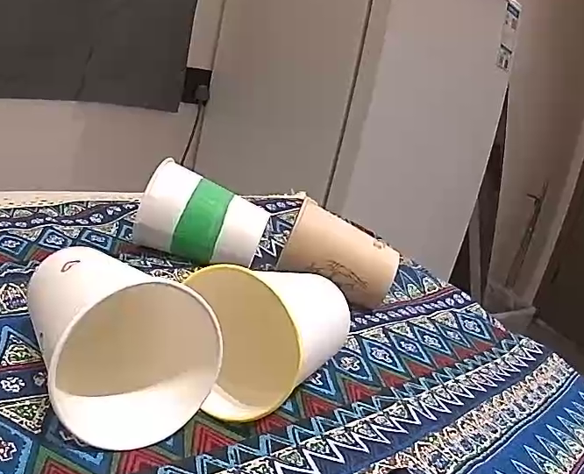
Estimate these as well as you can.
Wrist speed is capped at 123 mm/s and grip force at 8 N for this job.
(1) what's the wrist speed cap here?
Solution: 123 mm/s
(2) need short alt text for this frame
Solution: Paper cups lying on their sides on a colorful patterned cloth.
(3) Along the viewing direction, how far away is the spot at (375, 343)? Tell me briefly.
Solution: Maybe 375 millimetres.
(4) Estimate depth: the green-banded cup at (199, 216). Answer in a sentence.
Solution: I'd estimate 391 millimetres.
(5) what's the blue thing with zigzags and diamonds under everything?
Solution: It's a patterned cloth covering the surface.
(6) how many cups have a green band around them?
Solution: Just one cup has a green band.
